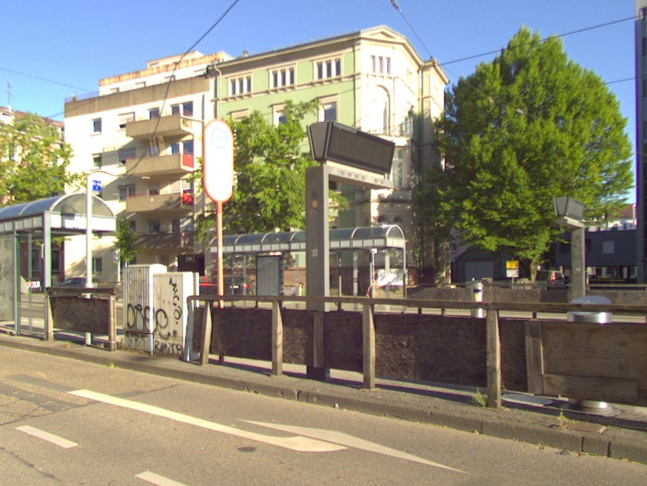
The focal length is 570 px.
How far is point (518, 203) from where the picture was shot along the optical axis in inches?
1168

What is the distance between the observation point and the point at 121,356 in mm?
8952

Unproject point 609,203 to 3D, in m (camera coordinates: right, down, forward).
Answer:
(16.13, -2.12, 33.74)

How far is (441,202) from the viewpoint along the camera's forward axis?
104 feet

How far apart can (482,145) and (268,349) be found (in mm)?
26831

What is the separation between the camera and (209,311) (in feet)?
26.9

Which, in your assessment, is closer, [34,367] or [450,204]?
[34,367]

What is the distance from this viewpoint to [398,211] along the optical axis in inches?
1390

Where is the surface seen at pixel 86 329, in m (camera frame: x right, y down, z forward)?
(-4.33, 1.52, 10.01)

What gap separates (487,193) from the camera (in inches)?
1267

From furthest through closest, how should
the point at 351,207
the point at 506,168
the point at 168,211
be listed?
the point at 168,211 > the point at 351,207 > the point at 506,168

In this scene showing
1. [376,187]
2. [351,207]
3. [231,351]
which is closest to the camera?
[231,351]

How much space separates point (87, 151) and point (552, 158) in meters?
34.7

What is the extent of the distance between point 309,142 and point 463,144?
91.9ft

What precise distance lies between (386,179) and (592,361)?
12.9 ft

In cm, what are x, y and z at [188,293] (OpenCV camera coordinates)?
(-209, 76, 861)

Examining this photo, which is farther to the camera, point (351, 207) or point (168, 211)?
point (168, 211)

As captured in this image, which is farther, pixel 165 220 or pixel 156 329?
pixel 165 220

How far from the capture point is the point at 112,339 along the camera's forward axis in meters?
9.34

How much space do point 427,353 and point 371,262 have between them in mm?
14383

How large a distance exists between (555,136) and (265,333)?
2581 centimetres

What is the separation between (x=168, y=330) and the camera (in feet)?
28.5

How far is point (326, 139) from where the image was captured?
286 inches
